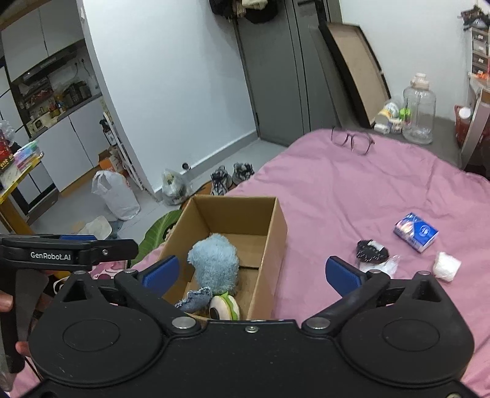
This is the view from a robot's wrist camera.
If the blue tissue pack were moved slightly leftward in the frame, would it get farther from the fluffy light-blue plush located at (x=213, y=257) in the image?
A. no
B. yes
A. no
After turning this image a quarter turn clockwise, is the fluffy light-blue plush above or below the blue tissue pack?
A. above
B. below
A. above
